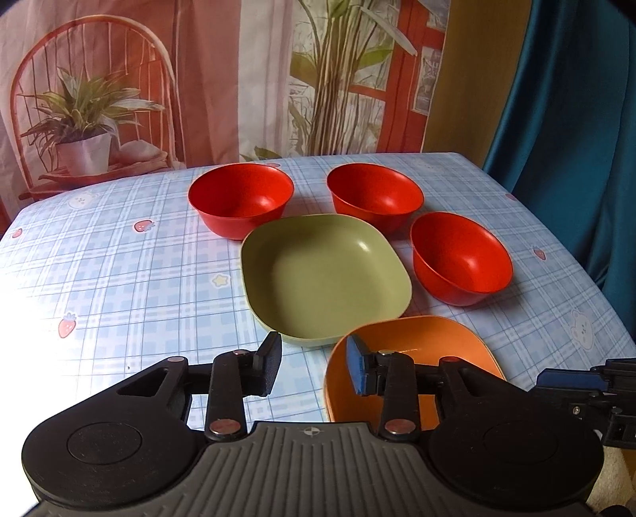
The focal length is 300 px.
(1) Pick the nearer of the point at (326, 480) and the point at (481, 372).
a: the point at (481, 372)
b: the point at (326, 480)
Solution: b: the point at (326, 480)
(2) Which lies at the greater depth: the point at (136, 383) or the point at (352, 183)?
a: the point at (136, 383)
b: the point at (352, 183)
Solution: b: the point at (352, 183)
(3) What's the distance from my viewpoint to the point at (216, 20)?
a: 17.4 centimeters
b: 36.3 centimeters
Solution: b: 36.3 centimeters
